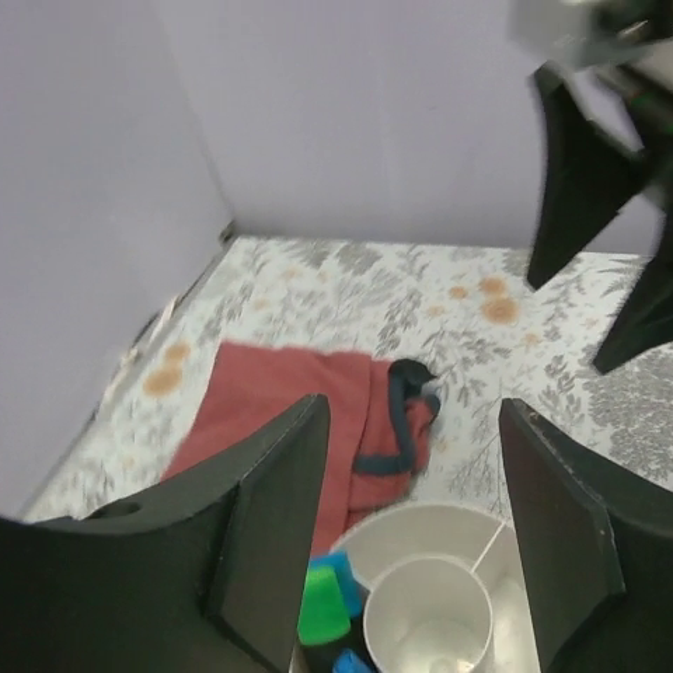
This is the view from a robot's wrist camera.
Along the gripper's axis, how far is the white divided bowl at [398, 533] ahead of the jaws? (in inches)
around 1.6 in
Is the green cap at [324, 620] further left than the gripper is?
yep
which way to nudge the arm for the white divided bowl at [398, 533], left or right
left
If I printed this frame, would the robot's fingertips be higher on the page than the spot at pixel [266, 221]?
nope
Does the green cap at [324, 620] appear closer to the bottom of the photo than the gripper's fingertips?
yep
